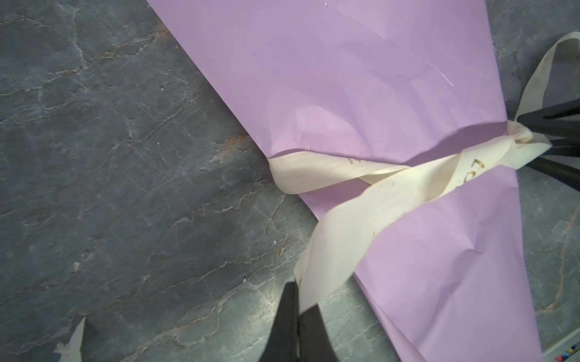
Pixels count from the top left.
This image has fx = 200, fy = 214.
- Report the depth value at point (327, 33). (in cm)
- Approximately 14.0 cm
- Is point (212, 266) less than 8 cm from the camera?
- No
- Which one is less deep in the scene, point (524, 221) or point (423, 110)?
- Point (423, 110)
